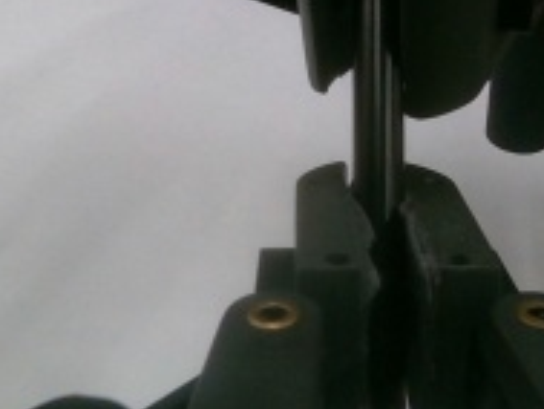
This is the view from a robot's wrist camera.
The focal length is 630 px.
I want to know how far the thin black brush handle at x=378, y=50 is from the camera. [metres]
0.076m.
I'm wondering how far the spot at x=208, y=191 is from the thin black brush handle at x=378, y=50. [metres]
0.226m.
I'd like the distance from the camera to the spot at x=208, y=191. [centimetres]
29.8cm.
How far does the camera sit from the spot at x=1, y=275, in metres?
0.232m.
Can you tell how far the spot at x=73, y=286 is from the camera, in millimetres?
236mm.
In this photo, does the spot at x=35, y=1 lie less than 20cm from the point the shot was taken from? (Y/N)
N.
